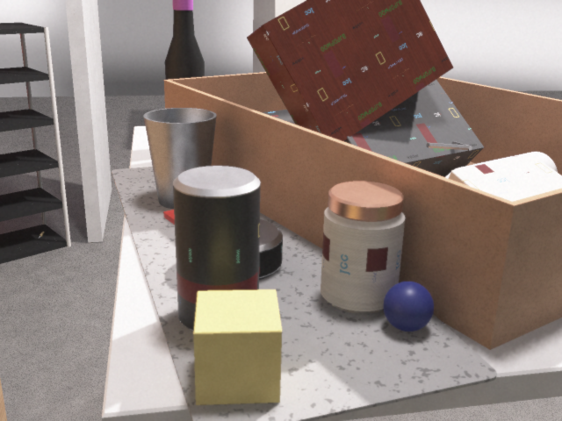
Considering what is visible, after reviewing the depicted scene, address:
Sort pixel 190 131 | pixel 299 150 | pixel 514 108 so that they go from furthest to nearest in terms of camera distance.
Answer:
pixel 514 108 → pixel 190 131 → pixel 299 150

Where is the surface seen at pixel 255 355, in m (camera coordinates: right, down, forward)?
(-0.016, 0.093, 0.404)

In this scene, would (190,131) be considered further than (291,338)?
Yes

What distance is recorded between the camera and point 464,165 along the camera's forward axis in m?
0.89

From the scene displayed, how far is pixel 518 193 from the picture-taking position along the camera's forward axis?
0.61 metres

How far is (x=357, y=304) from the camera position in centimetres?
52.1

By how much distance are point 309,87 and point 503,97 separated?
12.57 inches

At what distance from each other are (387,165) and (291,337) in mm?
171

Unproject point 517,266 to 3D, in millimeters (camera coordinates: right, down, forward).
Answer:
(178, 42, 474)

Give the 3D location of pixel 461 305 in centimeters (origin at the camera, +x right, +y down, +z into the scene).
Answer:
(14.5, 7.7, 50.6)

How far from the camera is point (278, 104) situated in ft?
3.37

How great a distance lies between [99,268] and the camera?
2.14 meters

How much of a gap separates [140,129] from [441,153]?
0.56 m

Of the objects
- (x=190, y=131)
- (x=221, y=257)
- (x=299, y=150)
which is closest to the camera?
(x=221, y=257)

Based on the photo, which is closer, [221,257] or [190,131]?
[221,257]

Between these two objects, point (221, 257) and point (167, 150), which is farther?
point (167, 150)

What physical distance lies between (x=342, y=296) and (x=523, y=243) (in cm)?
14.9

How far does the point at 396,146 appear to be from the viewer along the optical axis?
795mm

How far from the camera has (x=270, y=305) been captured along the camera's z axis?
42.9cm

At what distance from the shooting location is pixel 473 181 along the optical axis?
2.009 feet

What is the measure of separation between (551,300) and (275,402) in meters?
0.25

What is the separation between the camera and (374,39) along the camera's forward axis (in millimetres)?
785

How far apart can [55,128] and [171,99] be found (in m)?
1.39
